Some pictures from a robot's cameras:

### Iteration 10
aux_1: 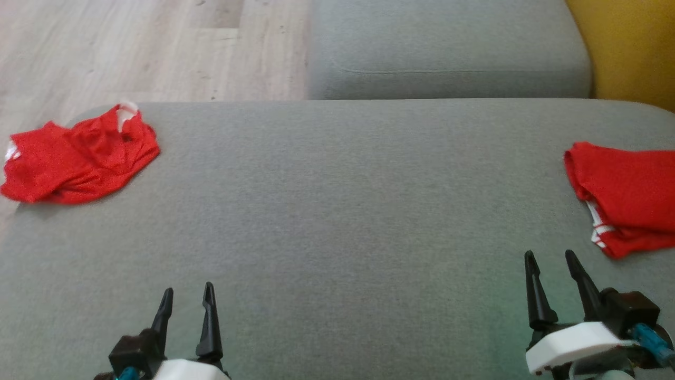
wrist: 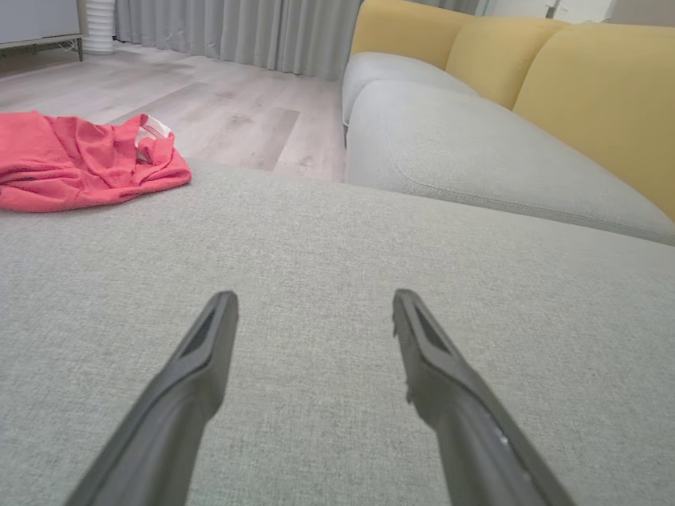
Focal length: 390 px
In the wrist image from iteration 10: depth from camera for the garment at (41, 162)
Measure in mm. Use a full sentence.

Seen from the camera, the garment at (41, 162) lies at a depth of 309 mm.

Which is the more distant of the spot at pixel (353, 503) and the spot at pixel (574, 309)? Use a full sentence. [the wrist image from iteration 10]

Ranking the spot at pixel (353, 503) and the spot at pixel (574, 309) by depth, the farther comes out as the spot at pixel (574, 309).


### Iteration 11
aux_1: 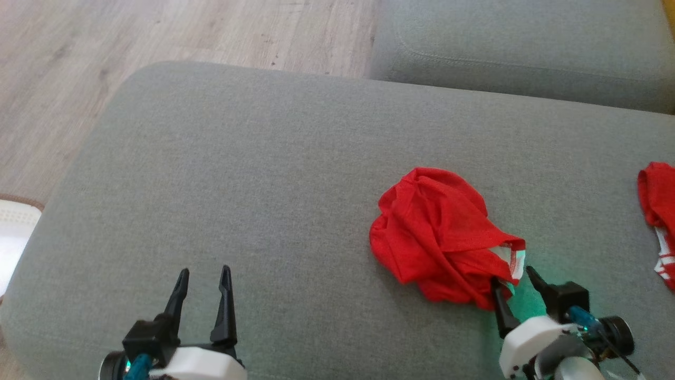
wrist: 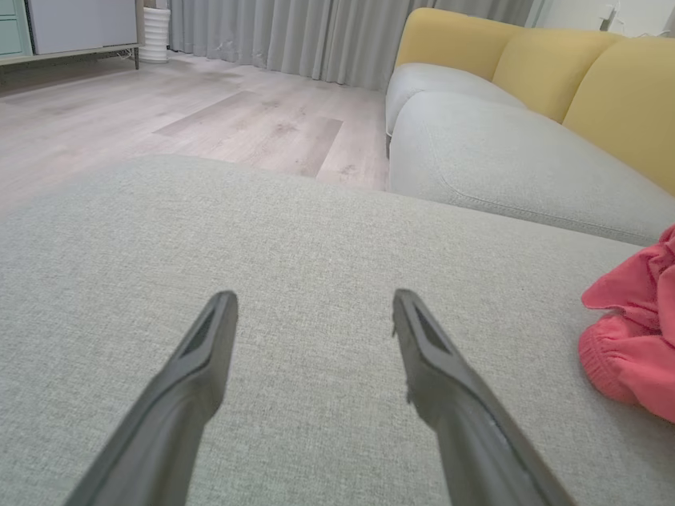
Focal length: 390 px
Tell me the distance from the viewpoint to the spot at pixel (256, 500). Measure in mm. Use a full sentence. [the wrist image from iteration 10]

Relative to the camera, the spot at pixel (256, 500) sits at a depth of 156 mm.

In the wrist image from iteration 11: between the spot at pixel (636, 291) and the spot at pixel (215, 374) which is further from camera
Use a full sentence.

Out of the spot at pixel (636, 291) and the spot at pixel (215, 374), the one further from the camera is the spot at pixel (636, 291).

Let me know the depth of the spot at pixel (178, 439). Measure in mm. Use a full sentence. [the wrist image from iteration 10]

From where the picture was taken, the spot at pixel (178, 439) is about 64 mm away.

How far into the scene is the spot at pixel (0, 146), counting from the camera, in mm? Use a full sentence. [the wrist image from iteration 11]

Seen from the camera, the spot at pixel (0, 146) lies at a depth of 1222 mm.

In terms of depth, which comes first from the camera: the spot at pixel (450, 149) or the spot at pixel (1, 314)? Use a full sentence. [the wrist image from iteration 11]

Comparing the spot at pixel (450, 149) and the spot at pixel (1, 314), the smaller distance from the camera belongs to the spot at pixel (1, 314).

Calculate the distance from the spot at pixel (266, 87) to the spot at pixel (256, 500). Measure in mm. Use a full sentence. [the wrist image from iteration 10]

The spot at pixel (256, 500) lies at a distance from the spot at pixel (266, 87) of about 2909 mm.

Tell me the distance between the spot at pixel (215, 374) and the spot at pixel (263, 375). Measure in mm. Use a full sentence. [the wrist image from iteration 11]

The spot at pixel (263, 375) lies at a distance from the spot at pixel (215, 374) of about 138 mm.

